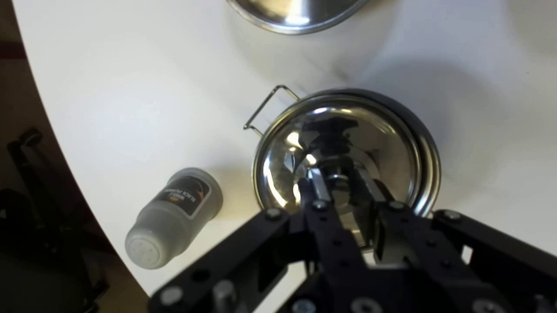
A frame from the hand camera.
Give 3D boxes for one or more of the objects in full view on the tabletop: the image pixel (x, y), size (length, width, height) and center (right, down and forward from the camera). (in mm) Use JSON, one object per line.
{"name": "grey pepper shaker", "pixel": [168, 224], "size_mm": [35, 30, 75], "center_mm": [-66, 37, 218]}

